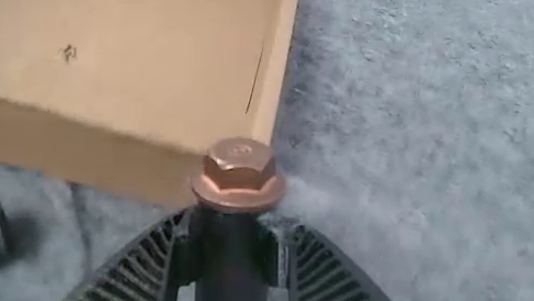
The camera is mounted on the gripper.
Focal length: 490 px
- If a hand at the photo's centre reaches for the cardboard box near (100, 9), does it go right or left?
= left
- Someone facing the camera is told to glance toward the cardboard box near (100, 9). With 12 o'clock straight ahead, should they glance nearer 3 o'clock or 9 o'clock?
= 3 o'clock
